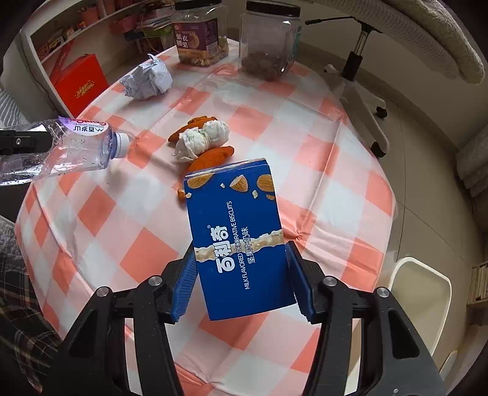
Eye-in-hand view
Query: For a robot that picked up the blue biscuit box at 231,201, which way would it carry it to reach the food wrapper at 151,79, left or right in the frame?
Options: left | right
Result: left
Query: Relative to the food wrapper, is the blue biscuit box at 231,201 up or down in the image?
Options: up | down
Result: down
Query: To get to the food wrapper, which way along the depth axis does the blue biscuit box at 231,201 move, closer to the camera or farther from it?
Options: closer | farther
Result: farther
